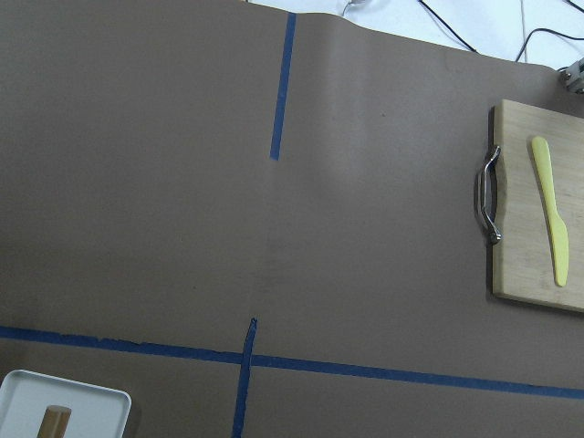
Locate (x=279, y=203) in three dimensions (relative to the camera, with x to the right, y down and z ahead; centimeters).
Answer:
(-1.3, -1.8, 44.2)

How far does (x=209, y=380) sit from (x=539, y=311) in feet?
1.169

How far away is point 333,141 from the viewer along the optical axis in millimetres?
473

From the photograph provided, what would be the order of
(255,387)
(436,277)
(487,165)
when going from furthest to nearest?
1. (487,165)
2. (436,277)
3. (255,387)

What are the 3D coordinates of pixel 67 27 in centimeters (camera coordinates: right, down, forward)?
(-24.2, -20.8, 45.3)

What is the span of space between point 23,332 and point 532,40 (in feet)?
2.716

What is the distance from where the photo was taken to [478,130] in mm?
512

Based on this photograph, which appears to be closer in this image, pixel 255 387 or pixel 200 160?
pixel 255 387

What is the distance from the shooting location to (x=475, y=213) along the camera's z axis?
0.481 meters

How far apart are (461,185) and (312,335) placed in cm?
24.3

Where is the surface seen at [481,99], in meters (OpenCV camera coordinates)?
(0.234, -0.152, 0.526)

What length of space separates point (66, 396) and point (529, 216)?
1.634ft

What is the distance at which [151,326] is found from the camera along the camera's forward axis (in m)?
0.388

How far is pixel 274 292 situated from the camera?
1.367 ft

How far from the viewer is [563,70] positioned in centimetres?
55.9

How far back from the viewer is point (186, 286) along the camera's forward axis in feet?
1.323

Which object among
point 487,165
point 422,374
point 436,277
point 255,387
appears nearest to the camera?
point 255,387

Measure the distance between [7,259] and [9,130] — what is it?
12.8 cm

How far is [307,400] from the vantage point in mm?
395

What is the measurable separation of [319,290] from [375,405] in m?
0.120

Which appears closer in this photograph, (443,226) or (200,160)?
(200,160)

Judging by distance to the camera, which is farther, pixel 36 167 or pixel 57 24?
pixel 57 24

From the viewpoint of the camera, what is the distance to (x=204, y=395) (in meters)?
0.381
